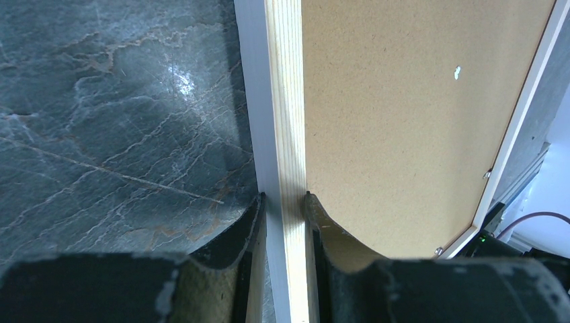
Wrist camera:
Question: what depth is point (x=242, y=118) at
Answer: 126 millimeters

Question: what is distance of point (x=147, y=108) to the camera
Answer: 101 millimeters

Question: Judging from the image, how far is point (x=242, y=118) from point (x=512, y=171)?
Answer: 542 millimeters

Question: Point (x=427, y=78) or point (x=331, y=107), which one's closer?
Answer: point (x=331, y=107)

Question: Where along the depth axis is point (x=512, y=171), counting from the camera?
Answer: 491 millimeters

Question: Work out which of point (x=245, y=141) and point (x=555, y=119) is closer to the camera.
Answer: point (x=245, y=141)

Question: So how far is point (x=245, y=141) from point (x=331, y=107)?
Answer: 48 millimeters

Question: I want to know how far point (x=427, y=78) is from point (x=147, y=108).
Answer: 174 millimeters

